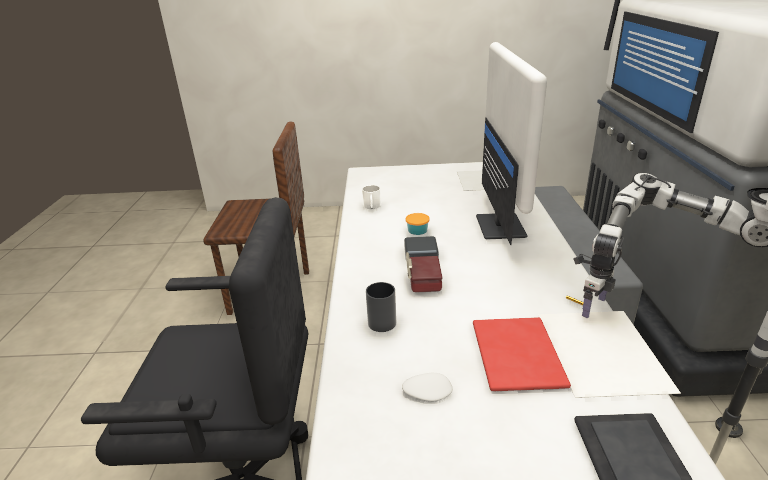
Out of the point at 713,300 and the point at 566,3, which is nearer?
the point at 713,300

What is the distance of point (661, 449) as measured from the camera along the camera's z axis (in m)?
1.177

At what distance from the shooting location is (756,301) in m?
2.113

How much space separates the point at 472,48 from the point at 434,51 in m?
0.270

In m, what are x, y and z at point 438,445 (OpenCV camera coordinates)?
(0.133, 0.501, 1.242)

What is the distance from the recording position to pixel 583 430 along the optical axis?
4.075 ft

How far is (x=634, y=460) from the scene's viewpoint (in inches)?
45.45

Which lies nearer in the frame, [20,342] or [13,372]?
[13,372]

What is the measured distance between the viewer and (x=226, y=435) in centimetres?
144.7

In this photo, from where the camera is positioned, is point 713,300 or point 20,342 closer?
point 713,300

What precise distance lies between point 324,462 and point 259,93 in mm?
3113

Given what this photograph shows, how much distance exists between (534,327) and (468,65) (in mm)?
2601

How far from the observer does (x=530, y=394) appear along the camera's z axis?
1.372 m

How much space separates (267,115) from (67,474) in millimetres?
2622

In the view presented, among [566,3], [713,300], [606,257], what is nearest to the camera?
[606,257]

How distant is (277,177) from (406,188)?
0.652 meters

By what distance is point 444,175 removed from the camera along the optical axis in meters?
2.751

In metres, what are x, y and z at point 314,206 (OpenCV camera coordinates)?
(-0.575, -0.277, 4.213)

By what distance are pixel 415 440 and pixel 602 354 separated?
629mm

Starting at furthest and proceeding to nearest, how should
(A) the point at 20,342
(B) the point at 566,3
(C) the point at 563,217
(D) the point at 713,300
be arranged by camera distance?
1. (B) the point at 566,3
2. (A) the point at 20,342
3. (C) the point at 563,217
4. (D) the point at 713,300

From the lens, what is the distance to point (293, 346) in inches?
61.96

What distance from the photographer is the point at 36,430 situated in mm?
2278

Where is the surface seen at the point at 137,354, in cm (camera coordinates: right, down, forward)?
(-130.5, 60.6, 269.7)
